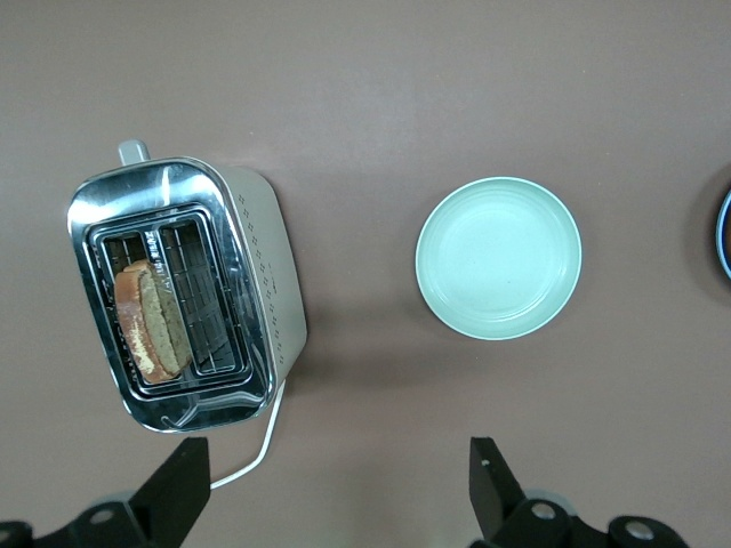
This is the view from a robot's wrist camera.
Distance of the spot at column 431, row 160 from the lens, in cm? Measured from the camera, the spot at column 431, row 160 is 53cm away.
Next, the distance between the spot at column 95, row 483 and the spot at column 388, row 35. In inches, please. The segment joining the spot at column 95, row 483 and the spot at column 388, row 35 has a length of 28in.
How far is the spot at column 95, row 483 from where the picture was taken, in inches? The camera sees the spot at column 95, row 483 at a depth of 25in.
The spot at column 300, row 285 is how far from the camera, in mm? The camera sees the spot at column 300, row 285 at a depth of 568mm.
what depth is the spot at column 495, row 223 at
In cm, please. Along the camera's viewing axis, the spot at column 495, row 223 is 54cm out.
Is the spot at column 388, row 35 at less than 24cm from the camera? no
